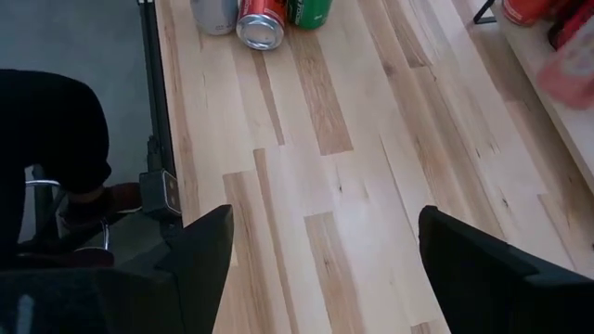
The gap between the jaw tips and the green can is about 40.7 centimetres.
